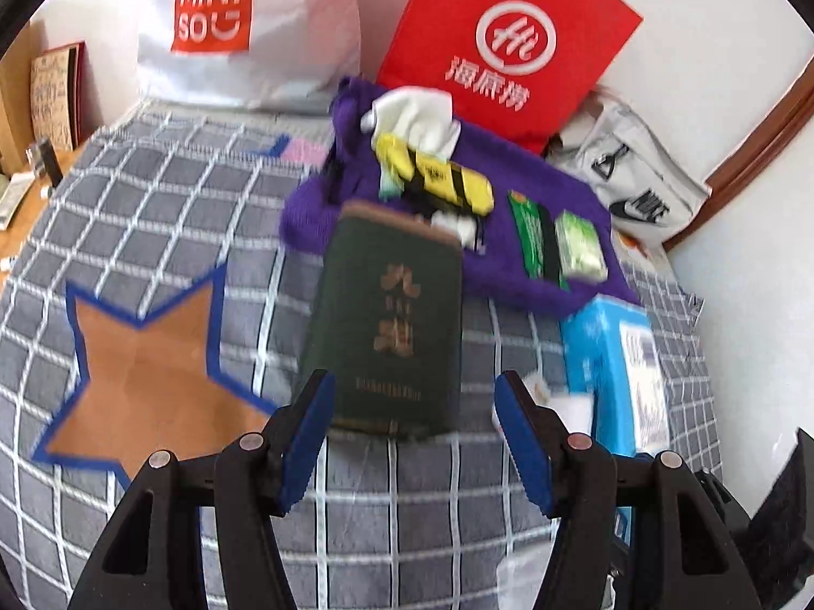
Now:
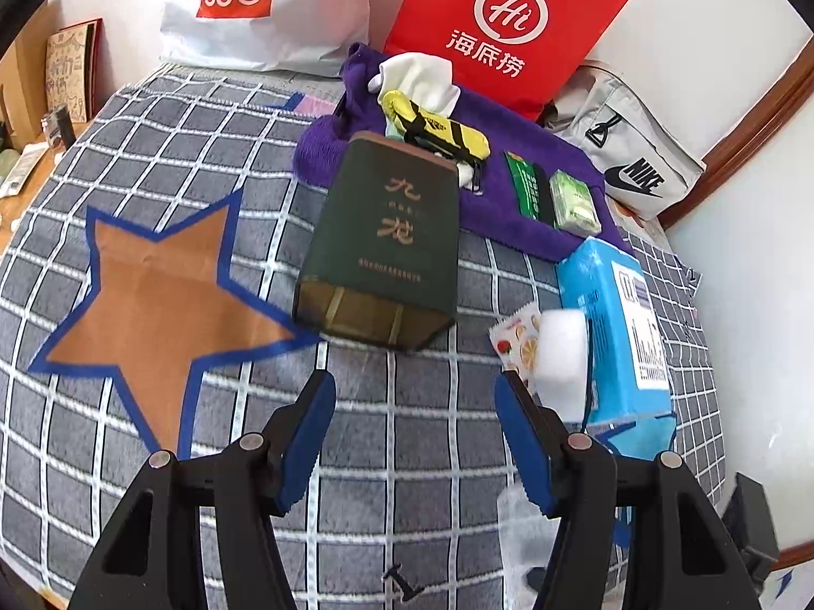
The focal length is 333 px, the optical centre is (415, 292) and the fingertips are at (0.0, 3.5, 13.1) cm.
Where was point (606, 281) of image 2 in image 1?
[613, 348]
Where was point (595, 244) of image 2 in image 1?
[602, 305]
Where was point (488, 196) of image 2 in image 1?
[492, 252]
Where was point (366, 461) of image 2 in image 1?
[370, 547]
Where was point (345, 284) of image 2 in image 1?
[343, 392]
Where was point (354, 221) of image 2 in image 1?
[349, 318]
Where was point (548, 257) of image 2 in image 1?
[553, 315]
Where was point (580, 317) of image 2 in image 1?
[585, 401]
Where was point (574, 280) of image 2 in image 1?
[579, 340]
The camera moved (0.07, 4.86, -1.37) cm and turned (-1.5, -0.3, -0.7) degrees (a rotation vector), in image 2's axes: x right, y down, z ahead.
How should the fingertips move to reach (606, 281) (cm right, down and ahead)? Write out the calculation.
Match in image 1: (613, 348)
Lens distortion: too large to triangulate
Estimated depth ≈ 24.2 cm
Right of the camera ≈ 15.8 cm
Down from the camera ≈ -0.9 cm
From the fingertips = (right, down, depth) - fingertips = (15.8, -0.9, 24.2) - (0.0, 3.5, 13.1) = (15.8, -4.4, 11.1) cm
Would closing now pinch that exact spot? no
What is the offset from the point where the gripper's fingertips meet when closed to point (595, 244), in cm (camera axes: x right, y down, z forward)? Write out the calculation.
Match in image 1: (602, 305)
Lens distortion: too large to triangulate
Estimated depth ≈ 26.0 cm
Right of the camera ≈ 15.8 cm
Down from the camera ≈ -4.3 cm
From the fingertips = (right, down, depth) - fingertips = (15.8, -4.3, 26.0) - (0.0, 3.5, 13.1) = (15.8, -7.8, 12.9) cm
Would closing now pinch that exact spot? no
